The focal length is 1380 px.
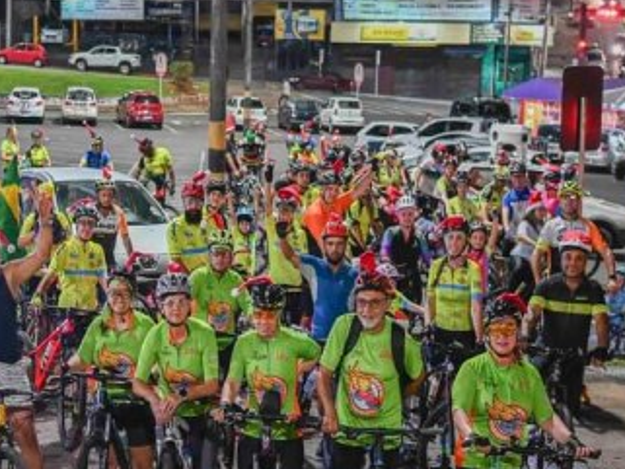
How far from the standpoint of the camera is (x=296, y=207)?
46.4 feet

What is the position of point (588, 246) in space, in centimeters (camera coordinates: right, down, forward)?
(213, 10, 1088)

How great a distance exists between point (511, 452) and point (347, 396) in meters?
1.10

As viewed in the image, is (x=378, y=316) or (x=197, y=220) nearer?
(x=378, y=316)

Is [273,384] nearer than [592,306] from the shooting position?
Yes

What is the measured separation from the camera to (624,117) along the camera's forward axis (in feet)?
181

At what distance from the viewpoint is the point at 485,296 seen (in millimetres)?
11441

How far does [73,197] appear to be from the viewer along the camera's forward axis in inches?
702

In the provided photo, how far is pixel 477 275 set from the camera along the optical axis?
11091mm

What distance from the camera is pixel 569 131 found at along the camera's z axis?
49.1ft

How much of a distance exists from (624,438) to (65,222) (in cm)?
591

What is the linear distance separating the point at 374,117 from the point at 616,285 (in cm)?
5090

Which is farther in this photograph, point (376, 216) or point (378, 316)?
point (376, 216)

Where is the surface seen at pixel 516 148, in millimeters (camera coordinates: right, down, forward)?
(6442, -2690, 44501)

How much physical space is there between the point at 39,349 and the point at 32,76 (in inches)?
2484

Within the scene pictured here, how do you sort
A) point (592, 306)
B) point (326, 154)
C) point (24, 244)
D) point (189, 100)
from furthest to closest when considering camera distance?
1. point (189, 100)
2. point (326, 154)
3. point (24, 244)
4. point (592, 306)

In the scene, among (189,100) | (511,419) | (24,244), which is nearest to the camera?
(511,419)

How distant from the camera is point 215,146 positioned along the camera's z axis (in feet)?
61.3

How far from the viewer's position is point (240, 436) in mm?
8115

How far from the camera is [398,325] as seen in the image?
8.07 meters

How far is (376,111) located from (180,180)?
32.0 metres

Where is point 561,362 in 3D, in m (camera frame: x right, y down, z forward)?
(1.91, 0.99, 10.75)

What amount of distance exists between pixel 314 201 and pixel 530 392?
9.10 metres
